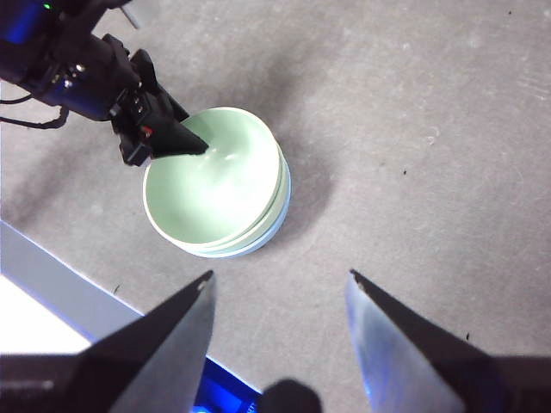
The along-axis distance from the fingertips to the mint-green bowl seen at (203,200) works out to 26cm.
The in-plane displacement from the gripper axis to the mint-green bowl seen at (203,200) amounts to 8cm to the left and 7cm down.
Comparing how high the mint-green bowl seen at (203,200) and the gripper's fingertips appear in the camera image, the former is higher.
